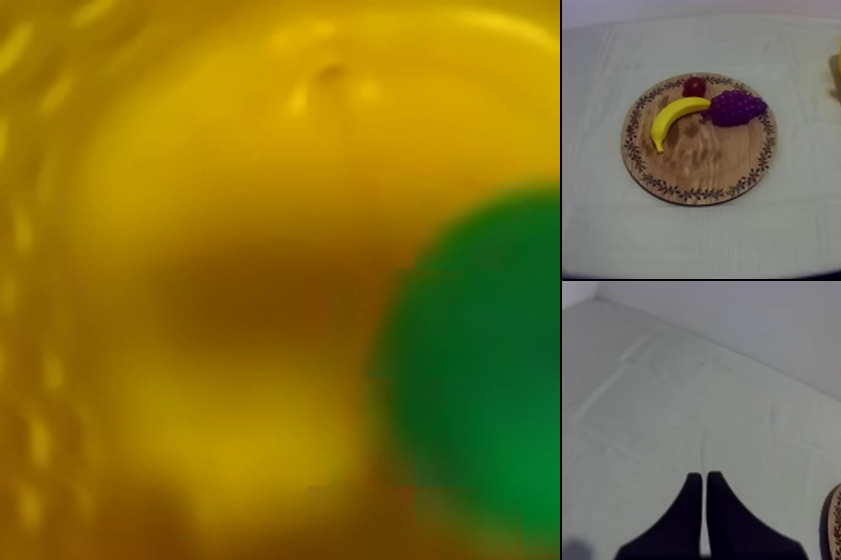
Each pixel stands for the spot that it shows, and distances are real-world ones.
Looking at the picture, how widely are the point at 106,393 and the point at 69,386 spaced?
0.51 inches

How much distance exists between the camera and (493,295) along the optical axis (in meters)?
0.278

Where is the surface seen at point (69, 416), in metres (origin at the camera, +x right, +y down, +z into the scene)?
(-0.042, 0.027, 0.257)

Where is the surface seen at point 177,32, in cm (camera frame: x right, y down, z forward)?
(-2.2, -5.4, 28.0)

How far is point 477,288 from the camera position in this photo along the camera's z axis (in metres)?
0.278

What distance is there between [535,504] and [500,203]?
0.214ft

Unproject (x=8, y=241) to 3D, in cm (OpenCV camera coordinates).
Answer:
(-5.3, -0.8, 25.3)

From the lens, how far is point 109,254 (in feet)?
0.926

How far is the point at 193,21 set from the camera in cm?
28.0

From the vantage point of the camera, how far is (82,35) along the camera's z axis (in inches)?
10.27

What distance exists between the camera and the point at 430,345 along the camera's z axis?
276 mm

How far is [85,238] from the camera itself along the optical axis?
0.280m

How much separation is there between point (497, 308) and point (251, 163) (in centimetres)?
6.2

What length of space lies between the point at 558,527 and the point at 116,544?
0.300 ft

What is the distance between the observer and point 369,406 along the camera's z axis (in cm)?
27.4

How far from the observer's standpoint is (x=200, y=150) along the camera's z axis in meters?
0.288
